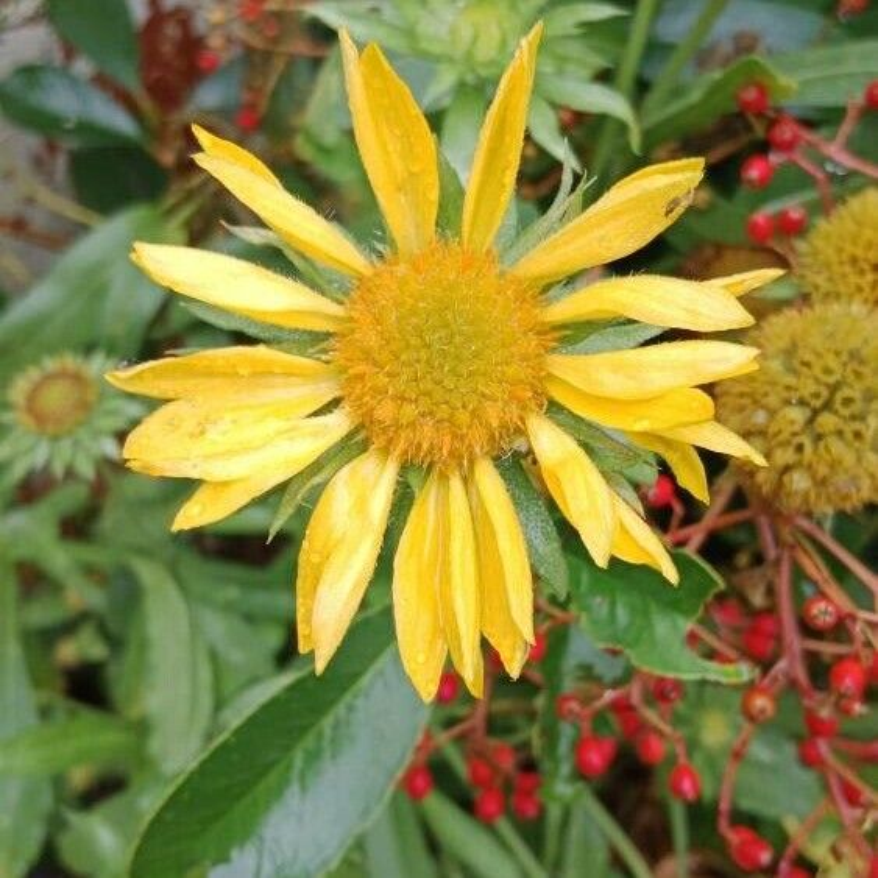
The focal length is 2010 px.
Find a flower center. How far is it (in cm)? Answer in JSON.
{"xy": [443, 356], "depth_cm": 23.3}
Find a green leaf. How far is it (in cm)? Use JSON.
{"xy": [172, 669], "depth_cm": 30.7}
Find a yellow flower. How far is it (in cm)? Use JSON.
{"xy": [439, 376], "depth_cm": 23.3}
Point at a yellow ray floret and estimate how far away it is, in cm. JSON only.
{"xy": [499, 148], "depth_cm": 22.3}
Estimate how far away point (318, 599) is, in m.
0.222
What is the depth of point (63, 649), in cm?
33.5
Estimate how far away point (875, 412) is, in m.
0.236
